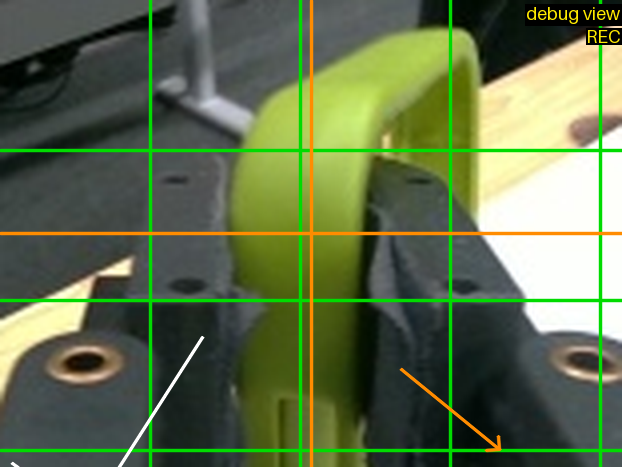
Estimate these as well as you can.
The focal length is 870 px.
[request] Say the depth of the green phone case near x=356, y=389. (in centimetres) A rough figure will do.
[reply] 10 centimeters
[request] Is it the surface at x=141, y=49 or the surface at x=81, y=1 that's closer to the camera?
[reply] The surface at x=81, y=1
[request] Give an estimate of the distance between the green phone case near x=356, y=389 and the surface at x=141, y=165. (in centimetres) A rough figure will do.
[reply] 169 centimeters
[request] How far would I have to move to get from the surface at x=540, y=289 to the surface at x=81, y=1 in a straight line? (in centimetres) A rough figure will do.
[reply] 156 centimeters
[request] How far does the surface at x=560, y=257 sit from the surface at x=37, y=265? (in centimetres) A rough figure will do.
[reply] 127 centimeters
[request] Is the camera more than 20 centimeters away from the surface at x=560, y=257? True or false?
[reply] True
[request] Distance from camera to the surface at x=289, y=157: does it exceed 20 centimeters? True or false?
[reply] False
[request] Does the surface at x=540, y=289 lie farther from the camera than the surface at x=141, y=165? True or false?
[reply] False
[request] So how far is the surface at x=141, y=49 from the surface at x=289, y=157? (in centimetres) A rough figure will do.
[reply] 224 centimeters
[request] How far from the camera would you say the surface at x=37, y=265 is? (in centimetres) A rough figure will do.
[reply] 147 centimeters
